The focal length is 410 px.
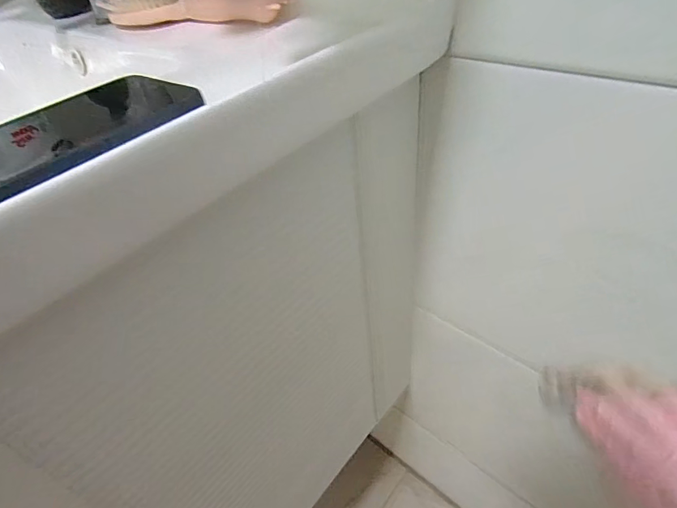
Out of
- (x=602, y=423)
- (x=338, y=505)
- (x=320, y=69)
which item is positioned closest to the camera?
(x=320, y=69)

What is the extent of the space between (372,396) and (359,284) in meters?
0.21

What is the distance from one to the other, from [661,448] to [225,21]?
1.608ft

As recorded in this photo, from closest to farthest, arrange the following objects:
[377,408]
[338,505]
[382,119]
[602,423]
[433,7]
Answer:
1. [433,7]
2. [382,119]
3. [602,423]
4. [377,408]
5. [338,505]

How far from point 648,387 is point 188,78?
0.43 meters

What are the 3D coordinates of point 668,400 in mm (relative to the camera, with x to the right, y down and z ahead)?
(254, 112, 331)

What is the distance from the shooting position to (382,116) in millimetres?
305

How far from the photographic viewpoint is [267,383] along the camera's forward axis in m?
0.40

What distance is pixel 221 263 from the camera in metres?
0.24

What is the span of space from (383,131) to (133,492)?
348 millimetres

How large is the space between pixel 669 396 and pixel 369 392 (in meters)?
0.30

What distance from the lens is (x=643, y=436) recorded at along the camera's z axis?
13.23 inches

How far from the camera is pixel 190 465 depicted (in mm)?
367

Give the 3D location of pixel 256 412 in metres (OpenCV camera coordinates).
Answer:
(-0.082, 0.156, 0.407)

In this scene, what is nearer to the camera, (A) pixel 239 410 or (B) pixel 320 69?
(B) pixel 320 69

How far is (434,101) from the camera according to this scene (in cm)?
33.2

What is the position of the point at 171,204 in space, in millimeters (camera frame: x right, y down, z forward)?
(-72, -22, 172)

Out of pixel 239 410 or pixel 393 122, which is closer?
pixel 393 122

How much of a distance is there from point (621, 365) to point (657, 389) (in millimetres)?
27

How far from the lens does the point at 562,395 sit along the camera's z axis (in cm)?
39.5

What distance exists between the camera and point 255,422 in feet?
1.34

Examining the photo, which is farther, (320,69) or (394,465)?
(394,465)

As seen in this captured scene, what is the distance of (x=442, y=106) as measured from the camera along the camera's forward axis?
335 mm
